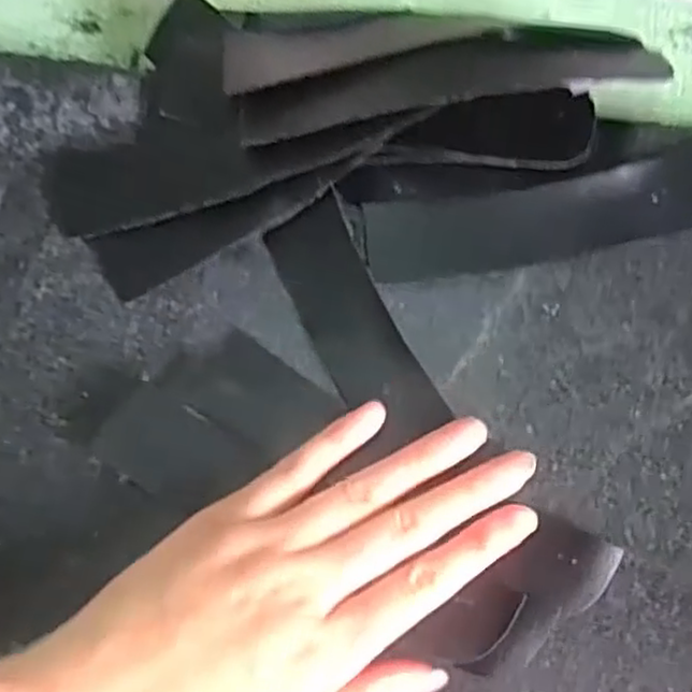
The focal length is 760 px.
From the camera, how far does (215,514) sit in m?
0.27

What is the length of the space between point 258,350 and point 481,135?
12.5 centimetres

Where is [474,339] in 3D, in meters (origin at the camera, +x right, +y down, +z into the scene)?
(0.052, -0.002, 0.299)

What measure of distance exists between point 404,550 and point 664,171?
185 mm

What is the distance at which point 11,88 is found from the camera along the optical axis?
0.34 meters

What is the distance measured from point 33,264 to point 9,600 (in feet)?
0.42

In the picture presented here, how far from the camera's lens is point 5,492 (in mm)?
305

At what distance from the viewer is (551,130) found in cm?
31.5

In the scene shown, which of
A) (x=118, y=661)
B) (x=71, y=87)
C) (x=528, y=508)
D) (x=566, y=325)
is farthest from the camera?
(x=71, y=87)

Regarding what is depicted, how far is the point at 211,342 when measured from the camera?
31.1cm

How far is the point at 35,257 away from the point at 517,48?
21.1cm

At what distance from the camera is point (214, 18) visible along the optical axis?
0.34m

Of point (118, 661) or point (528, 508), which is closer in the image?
point (118, 661)

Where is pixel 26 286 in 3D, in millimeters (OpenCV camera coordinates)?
(-121, -20, 324)

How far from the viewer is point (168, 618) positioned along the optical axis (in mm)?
245

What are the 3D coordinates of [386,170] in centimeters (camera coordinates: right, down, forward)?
(1.8, -6.8, 31.5)

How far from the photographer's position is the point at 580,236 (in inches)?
11.97

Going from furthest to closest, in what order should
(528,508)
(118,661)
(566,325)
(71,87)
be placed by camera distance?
(71,87)
(566,325)
(528,508)
(118,661)

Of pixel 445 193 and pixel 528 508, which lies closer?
pixel 528 508

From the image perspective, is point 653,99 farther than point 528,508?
Yes

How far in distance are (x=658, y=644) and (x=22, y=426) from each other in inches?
10.08

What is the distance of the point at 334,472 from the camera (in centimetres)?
27.6

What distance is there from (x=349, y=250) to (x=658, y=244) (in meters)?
0.12
